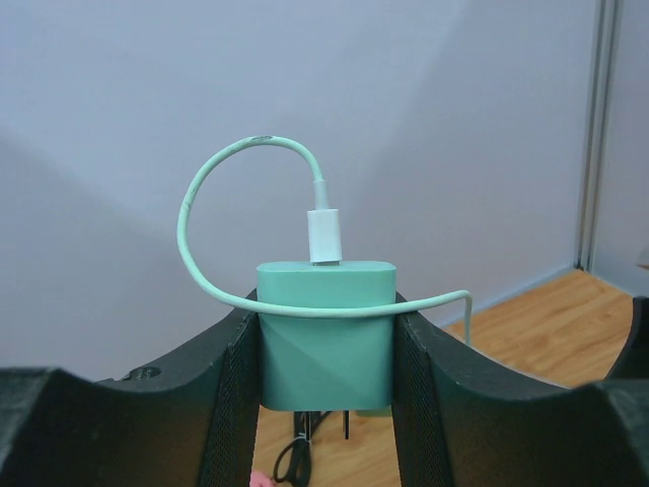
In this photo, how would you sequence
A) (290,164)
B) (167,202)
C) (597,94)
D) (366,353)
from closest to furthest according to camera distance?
(366,353) < (167,202) < (290,164) < (597,94)

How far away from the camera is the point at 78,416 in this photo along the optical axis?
4.0cm

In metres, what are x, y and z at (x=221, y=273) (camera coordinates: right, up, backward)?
(-0.186, -0.046, -0.672)

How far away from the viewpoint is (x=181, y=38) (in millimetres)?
524

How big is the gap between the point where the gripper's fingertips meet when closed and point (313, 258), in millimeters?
34

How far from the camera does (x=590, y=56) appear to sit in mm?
770

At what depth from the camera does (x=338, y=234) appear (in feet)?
0.40

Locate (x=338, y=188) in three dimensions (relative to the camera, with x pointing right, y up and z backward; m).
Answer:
(0.012, 0.101, -0.687)

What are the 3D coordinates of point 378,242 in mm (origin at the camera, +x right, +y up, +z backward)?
(91, 7, -761)

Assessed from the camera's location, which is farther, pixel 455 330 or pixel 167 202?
pixel 455 330

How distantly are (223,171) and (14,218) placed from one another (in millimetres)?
287

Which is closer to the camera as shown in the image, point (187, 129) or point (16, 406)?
point (16, 406)

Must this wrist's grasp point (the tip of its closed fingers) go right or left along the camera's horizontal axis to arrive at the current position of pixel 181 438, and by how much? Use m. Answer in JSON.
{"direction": "left", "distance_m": 0.022}

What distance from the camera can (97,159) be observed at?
542mm

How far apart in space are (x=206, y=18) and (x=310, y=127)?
206mm

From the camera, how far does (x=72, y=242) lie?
57.2 centimetres

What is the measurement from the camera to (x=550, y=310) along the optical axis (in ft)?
2.82

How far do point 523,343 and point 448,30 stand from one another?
0.61 metres

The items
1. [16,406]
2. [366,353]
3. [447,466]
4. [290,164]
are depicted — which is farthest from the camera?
[290,164]

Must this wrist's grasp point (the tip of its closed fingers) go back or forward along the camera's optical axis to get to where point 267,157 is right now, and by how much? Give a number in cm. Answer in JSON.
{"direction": "forward", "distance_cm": 47.5}

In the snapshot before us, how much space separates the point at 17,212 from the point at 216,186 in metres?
0.27

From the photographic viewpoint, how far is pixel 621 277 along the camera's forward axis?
0.92m

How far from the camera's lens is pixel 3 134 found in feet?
1.62

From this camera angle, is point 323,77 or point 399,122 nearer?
point 323,77

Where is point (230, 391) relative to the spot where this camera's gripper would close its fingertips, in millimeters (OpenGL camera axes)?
(-21, -12, 62)

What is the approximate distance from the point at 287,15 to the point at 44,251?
1.591 ft

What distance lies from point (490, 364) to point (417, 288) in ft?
2.54
